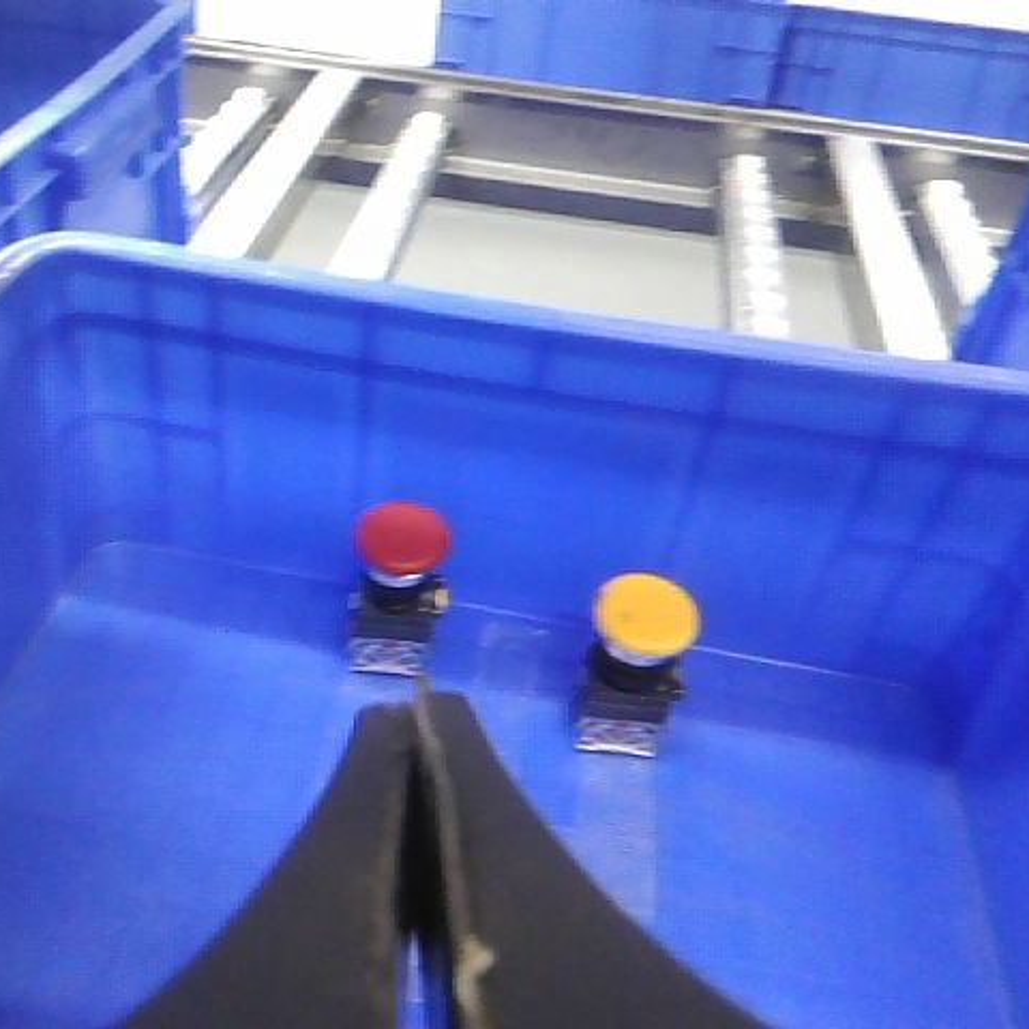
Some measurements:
estimated width of the red button near column 404, row 537 (centimetres)	3.7
grip width for the yellow button near column 646, row 612 (centimetres)	3.8
the red button near column 404, row 537 distance from viewpoint (centimetres)	42.8
lens-to-box near column 41, row 697 distance (centimetres)	45.1
